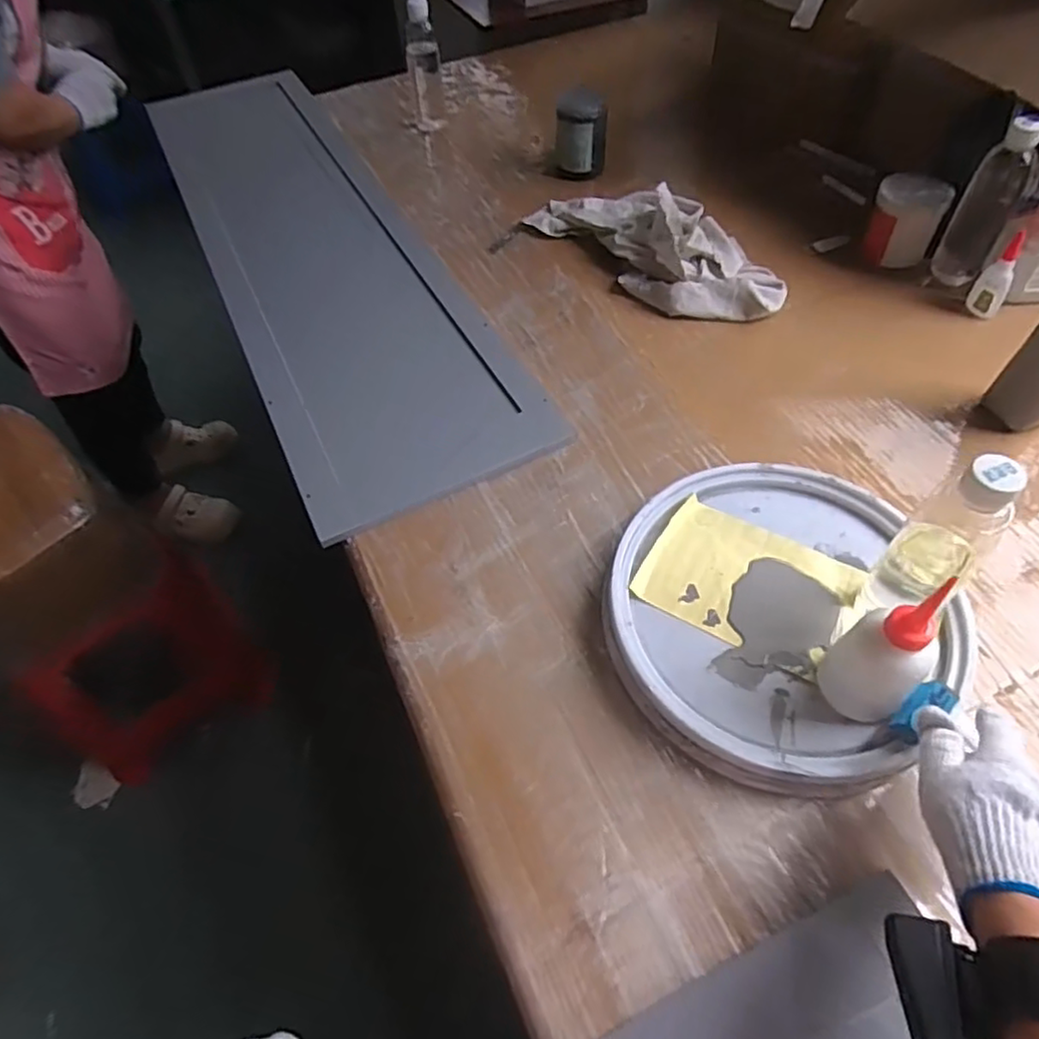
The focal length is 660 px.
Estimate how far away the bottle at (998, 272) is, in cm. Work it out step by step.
Edge pixels: (1025, 231), (969, 315)
Actual size ≈ 12.2 cm
Size in the image = √((1025 - 969)² + (315 - 231)²) = 101 px
Distance from the camera = focal length × actual size / size in the image = 660 × 12.2 / 101 = 79.7 cm
